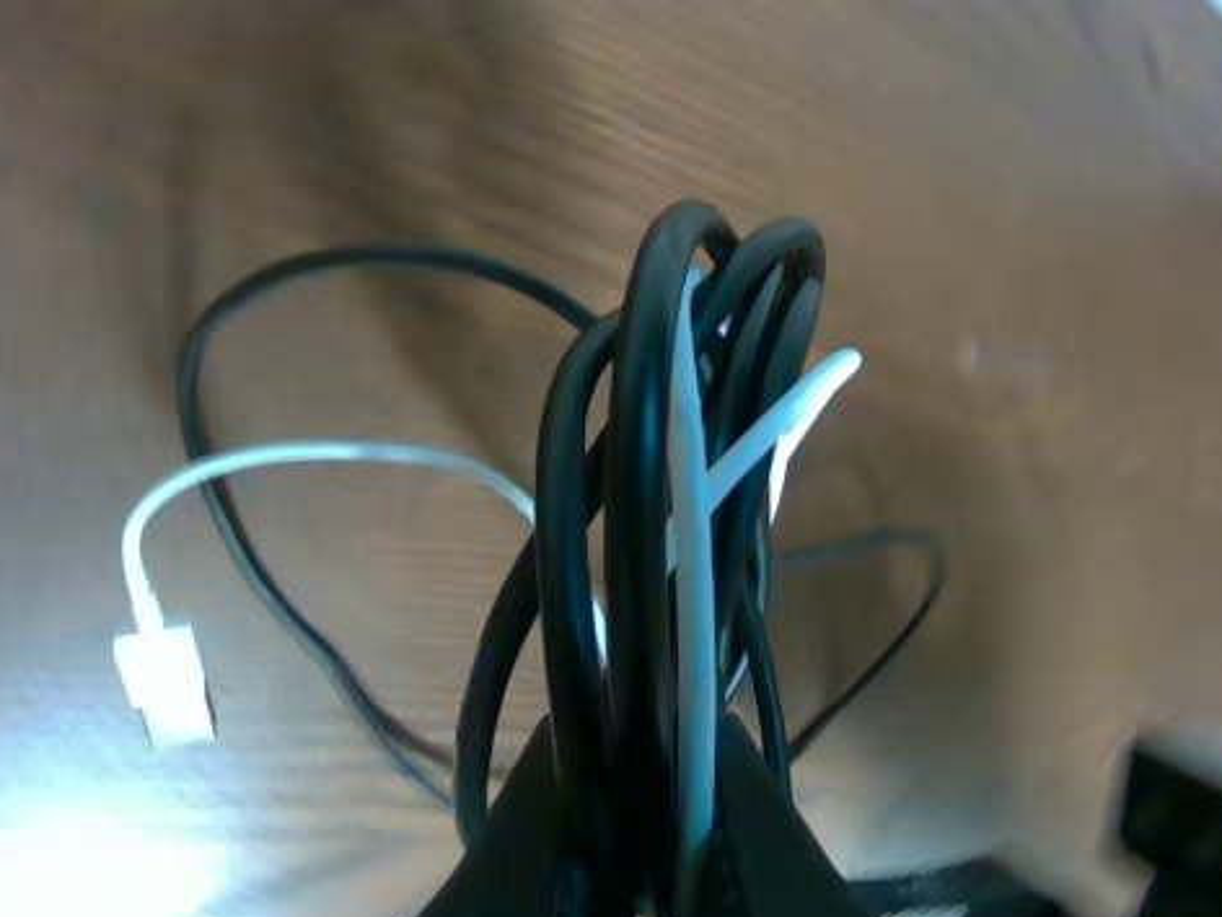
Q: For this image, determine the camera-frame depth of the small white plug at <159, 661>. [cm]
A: The depth is 24.4cm.
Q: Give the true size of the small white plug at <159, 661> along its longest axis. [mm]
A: Looks like 35mm.
